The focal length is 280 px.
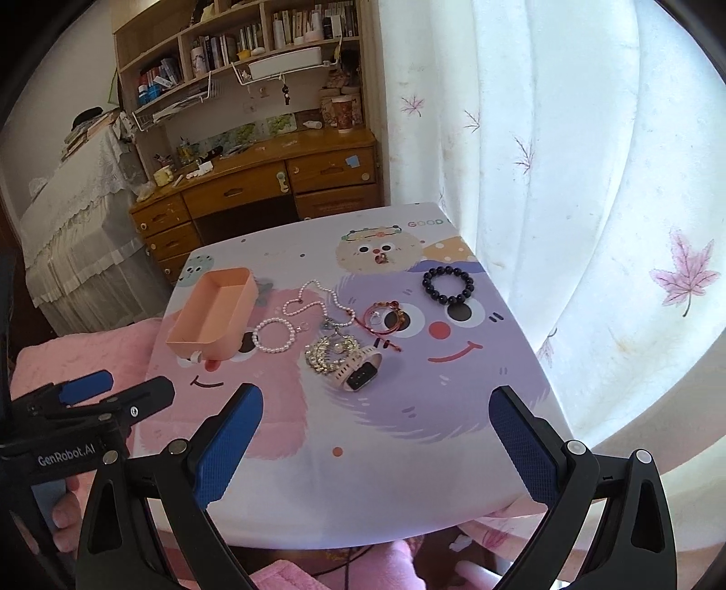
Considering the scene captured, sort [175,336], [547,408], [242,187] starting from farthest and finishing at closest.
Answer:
[242,187] → [175,336] → [547,408]

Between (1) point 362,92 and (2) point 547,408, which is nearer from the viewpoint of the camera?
(2) point 547,408

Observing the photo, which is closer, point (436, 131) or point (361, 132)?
point (436, 131)

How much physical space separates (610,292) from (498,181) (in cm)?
30.2

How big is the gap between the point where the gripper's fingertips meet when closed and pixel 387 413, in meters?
0.269

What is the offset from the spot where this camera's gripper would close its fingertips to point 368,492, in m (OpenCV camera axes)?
(-0.010, 0.197, 0.176)

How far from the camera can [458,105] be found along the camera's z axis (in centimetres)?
48.8

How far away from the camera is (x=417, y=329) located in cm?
46.6

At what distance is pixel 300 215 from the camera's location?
47.17 inches

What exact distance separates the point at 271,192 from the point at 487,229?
0.954 metres

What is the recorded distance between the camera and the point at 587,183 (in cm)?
27.1

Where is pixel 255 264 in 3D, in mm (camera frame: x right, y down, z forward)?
(-284, -111, 611)

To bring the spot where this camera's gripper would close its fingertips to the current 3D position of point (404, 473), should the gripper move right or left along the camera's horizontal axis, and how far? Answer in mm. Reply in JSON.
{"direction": "right", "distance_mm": 37}

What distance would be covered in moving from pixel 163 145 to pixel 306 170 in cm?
106.2

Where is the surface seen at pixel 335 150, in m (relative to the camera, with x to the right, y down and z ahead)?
(-0.163, -0.653, 0.986)

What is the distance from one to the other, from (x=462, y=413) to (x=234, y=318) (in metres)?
0.410

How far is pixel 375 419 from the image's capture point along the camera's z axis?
37.1cm

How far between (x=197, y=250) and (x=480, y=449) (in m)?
0.845

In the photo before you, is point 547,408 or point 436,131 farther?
point 436,131

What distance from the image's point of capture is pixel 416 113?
60.6cm

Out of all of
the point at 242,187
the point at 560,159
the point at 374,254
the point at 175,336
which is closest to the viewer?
the point at 560,159

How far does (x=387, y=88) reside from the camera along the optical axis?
22.21 inches

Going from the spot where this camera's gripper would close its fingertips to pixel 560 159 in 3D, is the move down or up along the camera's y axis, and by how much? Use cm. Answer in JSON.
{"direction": "up", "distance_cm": 26.0}

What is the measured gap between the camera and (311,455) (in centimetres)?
33.9

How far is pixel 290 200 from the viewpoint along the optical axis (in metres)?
1.142

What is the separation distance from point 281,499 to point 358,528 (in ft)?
0.364

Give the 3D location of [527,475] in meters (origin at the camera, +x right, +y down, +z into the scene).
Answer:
(0.053, 0.057, 0.074)
